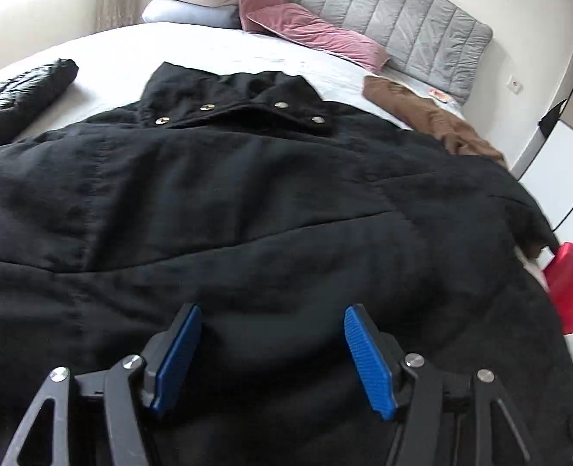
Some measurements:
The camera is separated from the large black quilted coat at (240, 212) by 6.0 in.
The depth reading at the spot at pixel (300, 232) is 5.9 in.
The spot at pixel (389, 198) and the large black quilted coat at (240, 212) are 5.1 in apart.
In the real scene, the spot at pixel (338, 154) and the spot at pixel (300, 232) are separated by 4.5 in, point to point.
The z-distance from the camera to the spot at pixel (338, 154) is 9.0 in.
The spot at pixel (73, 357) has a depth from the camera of 3.0 in.
